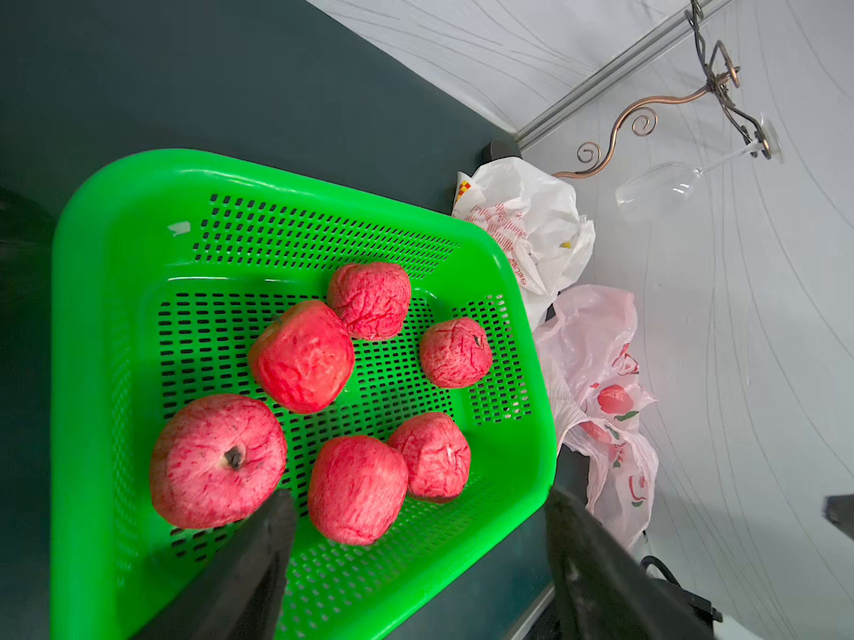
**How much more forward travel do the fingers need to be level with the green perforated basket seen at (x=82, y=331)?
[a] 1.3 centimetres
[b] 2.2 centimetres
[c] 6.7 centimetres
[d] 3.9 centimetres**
[c] 6.7 centimetres

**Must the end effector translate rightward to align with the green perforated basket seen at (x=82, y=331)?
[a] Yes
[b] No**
[b] No

